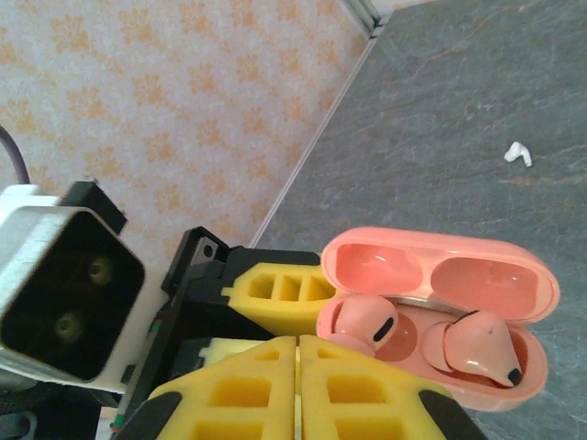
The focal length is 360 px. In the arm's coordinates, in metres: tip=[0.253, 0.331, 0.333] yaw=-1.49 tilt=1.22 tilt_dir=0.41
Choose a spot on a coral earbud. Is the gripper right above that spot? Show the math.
Coral earbud: pixel (473, 344)
Spot straight below the gripper: below the picture
Offset right in the picture ≈ 0.038 m
Offset up in the picture ≈ -0.001 m
Picture right, in the arm's axes = (cos(yaw), sin(yaw)) = (cos(-1.49), sin(-1.49)) = (0.081, -0.997)
Picture up, in the arm's axes = (-sin(yaw), cos(yaw)) = (0.997, 0.081)
Move = offset right · picture right + offset up · picture up = 0.038 · (0.081, -0.997) + (-0.001) · (0.997, 0.081) = (0.002, -0.038) m
New position = tip + move = (0.253, 0.331) + (0.002, -0.038) = (0.255, 0.293) m
Distance to move = √(0.002² + (-0.038)²) = 0.038 m
Lined up (within 0.02 m)? 0.038 ≥ 0.02, so no
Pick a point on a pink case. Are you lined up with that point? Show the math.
Pink case: pixel (471, 274)
Spot straight below the gripper: below the picture
Offset right in the picture ≈ 0.042 m
Offset up in the picture ≈ 0.018 m
Picture right, in the arm's axes = (cos(yaw), sin(yaw)) = (cos(-1.49), sin(-1.49)) = (0.081, -0.997)
Picture up, in the arm's axes = (-sin(yaw), cos(yaw)) = (0.997, 0.081)
Move = offset right · picture right + offset up · picture up = 0.042 · (0.081, -0.997) + 0.018 · (0.997, 0.081) = (0.021, -0.040) m
New position = tip + move = (0.253, 0.331) + (0.021, -0.040) = (0.274, 0.291) m
Distance to move = √(0.021² + (-0.040)²) = 0.045 m
Lined up (within 0.02 m)? 0.045 ≥ 0.02, so no
